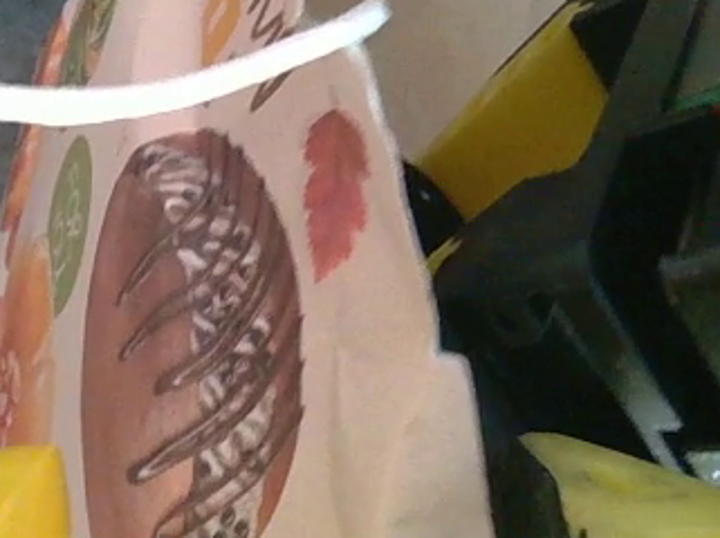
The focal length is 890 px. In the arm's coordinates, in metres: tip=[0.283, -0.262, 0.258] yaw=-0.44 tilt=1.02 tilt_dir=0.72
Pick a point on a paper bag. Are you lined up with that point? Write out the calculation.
Paper bag: pixel (241, 496)
Going straight down, the gripper lands at: (272, 484)
Gap right in the picture: about -0.001 m
Gap up in the picture: about -0.002 m
Picture right, in the arm's axes = (cos(yaw), sin(yaw)) = (cos(-0.44), sin(-0.44)) = (0.905, -0.426)
Picture up, in the arm's axes = (-sin(yaw), cos(yaw)) = (0.426, 0.905)
Move = gap right * picture right + gap up * picture up = -0.001 * (0.905, -0.426) + (-0.002) * (0.426, 0.905) = (-0.002, -0.001) m
Target = tip + move = (0.283, -0.262) + (-0.002, -0.001) = (0.281, -0.263) m
Distance to move = sqrt((-0.002)^2 + (-0.001)^2) = 0.002 m
Lined up (within 0.02 m)? 0.002 < 0.02, so yes
